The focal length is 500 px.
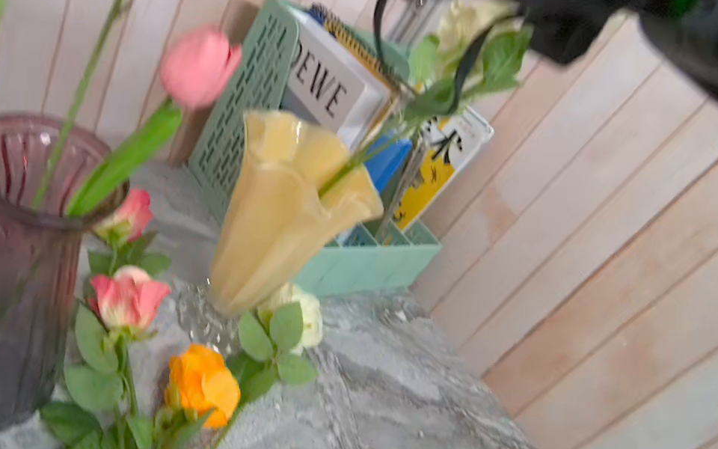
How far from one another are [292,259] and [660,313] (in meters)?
0.491

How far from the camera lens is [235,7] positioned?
67.0 centimetres

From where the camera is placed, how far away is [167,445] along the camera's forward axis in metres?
0.399

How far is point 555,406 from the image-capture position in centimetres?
78.6

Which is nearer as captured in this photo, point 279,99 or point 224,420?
point 224,420

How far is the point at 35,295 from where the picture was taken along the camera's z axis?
0.289 m

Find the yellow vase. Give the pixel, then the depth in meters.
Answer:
(276, 221), 0.434 meters

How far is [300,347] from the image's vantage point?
0.576 meters

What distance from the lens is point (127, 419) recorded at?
1.293ft

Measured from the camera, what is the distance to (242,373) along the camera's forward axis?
49.9 centimetres

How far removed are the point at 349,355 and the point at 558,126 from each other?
0.424 meters

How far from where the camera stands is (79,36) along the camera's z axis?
54.3 centimetres

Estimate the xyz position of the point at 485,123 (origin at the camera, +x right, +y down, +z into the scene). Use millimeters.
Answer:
(171, -138, 776)

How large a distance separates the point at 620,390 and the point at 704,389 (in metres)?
0.083

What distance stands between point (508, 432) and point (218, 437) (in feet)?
1.397

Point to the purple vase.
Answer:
[4,292]

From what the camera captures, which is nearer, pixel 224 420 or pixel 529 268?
pixel 224 420

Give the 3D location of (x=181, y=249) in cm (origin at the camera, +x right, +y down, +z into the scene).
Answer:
(-22.0, 3.0, 59.1)
